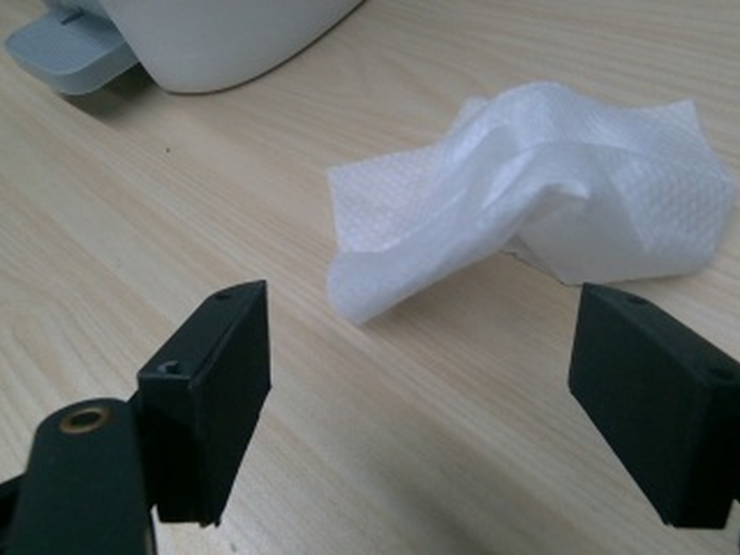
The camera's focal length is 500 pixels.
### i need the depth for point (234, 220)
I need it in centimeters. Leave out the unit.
19.3

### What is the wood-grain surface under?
The white tissue and a pale container

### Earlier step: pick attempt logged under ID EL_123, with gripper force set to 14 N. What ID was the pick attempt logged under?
EL_123

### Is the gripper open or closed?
The gripper is open.

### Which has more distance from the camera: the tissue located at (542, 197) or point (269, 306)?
point (269, 306)

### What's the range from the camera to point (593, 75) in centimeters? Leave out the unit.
20.4

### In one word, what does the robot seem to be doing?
Grasping

